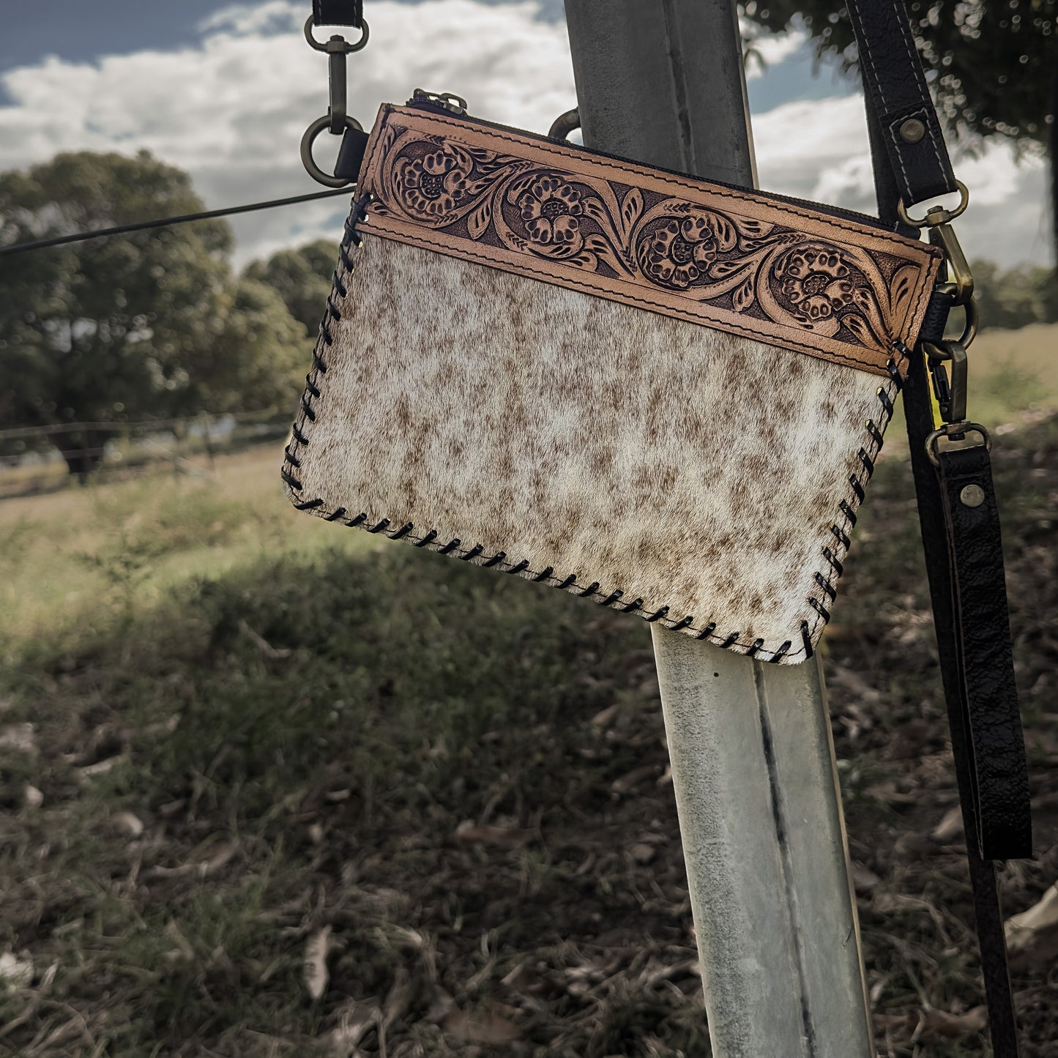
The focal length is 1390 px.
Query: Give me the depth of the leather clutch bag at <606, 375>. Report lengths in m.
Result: About 0.573 meters from the camera.
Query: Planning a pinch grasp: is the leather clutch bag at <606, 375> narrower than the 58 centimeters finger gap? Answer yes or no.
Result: yes
